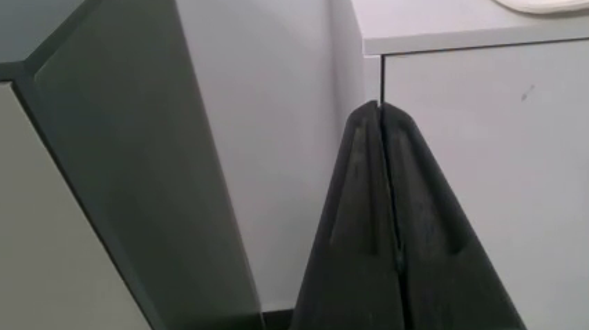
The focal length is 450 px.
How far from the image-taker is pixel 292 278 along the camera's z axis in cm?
68.5

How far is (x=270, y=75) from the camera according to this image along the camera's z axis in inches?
17.29

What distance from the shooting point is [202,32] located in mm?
410

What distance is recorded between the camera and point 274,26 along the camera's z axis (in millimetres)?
403

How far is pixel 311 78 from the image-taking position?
44.1 cm

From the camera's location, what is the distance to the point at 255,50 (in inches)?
16.55
